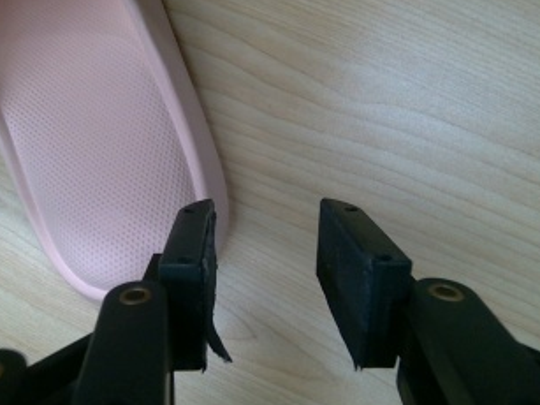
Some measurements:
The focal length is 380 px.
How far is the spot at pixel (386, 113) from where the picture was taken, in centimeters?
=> I'd estimate 18.7 cm.
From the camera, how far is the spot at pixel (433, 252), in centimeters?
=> The spot at pixel (433, 252) sits about 18.3 cm away.
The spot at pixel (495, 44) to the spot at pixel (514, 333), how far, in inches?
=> Roughly 5.2 in in a straight line.
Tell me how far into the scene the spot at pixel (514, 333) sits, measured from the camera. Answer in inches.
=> Approximately 7.1 in.
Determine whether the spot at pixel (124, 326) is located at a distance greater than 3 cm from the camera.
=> Yes.
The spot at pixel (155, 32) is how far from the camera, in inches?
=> Its depth is about 6.3 in.
